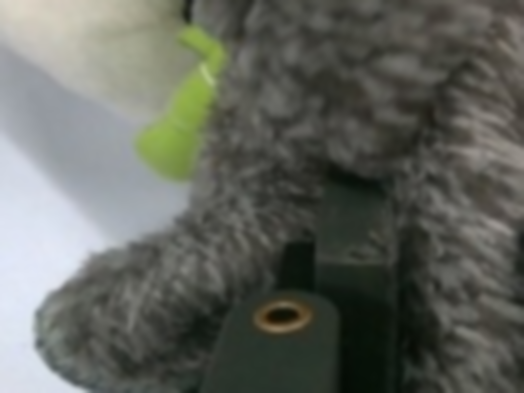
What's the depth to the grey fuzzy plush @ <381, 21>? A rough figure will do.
The distance between the lens and the grey fuzzy plush @ <381, 21> is 3 inches.
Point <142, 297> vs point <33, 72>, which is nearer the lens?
Of point <142, 297> and point <33, 72>, the shallower in depth is point <142, 297>.
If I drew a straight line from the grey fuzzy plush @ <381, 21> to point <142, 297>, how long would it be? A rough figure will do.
In the real scene, the grey fuzzy plush @ <381, 21> and point <142, 297> are separated by 2 inches, point to point.
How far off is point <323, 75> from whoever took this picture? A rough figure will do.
In camera coordinates, point <323, 75> has a depth of 3 inches.
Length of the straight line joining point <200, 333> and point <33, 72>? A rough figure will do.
distance from point <200, 333> to point <33, 72> is roughly 9 inches
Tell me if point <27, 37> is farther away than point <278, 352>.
Yes.
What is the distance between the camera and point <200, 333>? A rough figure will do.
Along the camera's viewing axis, point <200, 333> is 4 inches out.
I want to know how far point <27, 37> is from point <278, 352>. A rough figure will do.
Measured point to point, point <27, 37> and point <278, 352> are 7 inches apart.
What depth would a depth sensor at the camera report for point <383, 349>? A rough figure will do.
Point <383, 349> appears at a camera distance of 3 inches.
